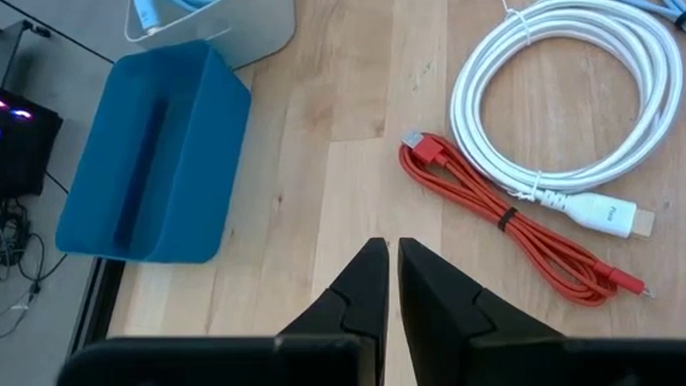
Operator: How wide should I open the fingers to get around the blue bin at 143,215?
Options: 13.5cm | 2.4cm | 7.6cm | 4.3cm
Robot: 13.5cm
